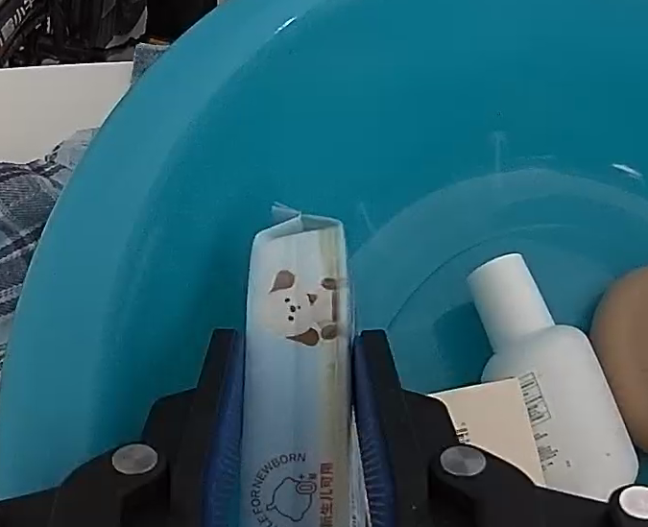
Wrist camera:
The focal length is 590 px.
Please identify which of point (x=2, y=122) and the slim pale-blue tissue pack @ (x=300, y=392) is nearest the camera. The slim pale-blue tissue pack @ (x=300, y=392) is closer.
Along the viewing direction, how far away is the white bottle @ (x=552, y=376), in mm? 178 mm.
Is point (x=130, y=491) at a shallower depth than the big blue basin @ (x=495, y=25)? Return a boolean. true
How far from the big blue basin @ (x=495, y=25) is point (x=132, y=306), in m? Around 0.156 m.
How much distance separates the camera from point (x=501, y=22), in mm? The camera is 191 mm from point (x=501, y=22).
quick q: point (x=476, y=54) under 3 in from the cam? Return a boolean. false
